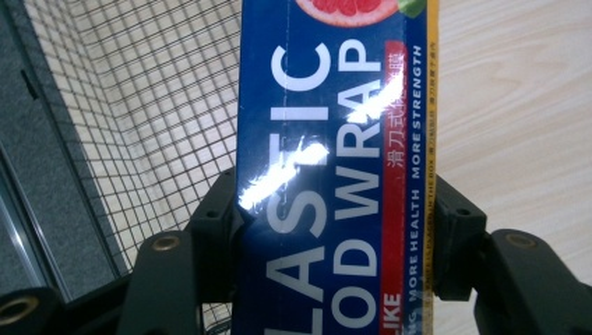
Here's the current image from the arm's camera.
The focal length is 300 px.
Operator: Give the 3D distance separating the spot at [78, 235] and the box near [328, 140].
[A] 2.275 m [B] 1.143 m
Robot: [B]
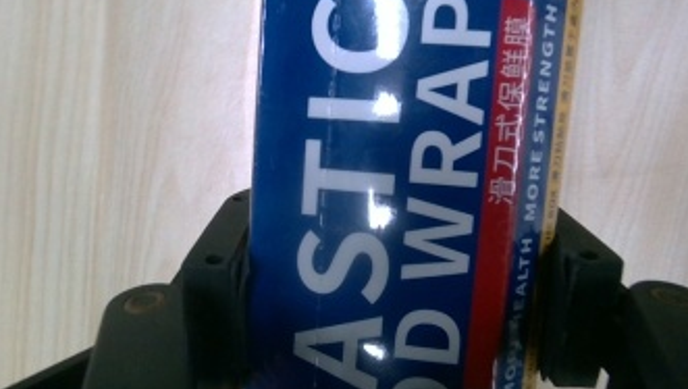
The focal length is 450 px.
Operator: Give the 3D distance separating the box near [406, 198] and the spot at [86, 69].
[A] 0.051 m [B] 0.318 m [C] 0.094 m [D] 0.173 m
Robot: [D]
